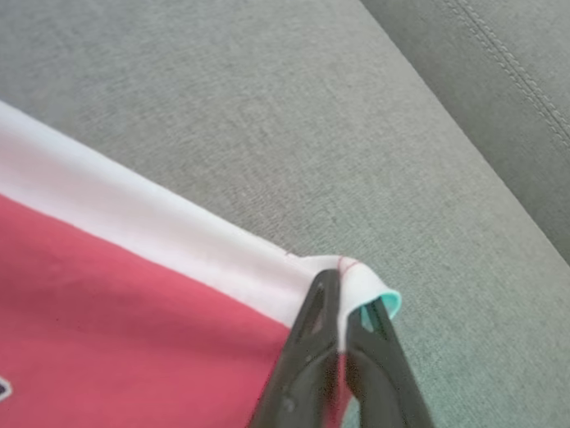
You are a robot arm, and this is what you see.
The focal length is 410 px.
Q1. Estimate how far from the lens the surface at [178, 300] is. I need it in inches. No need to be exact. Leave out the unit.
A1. 5

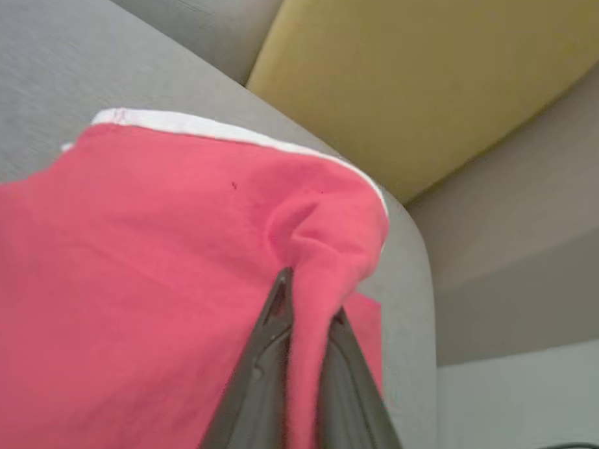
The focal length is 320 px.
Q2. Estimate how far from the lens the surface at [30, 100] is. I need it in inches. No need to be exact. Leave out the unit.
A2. 8

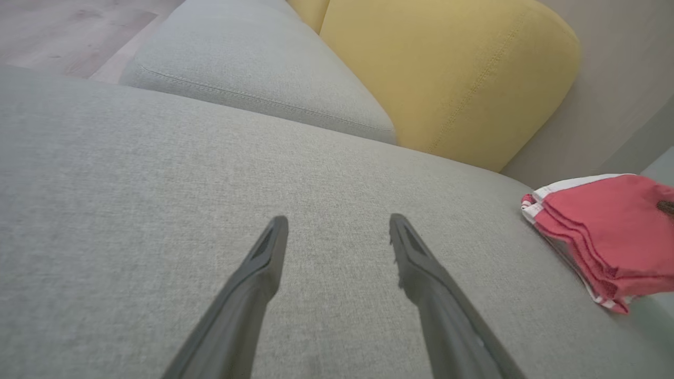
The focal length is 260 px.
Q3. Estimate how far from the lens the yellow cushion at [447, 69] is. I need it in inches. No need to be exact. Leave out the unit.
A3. 22

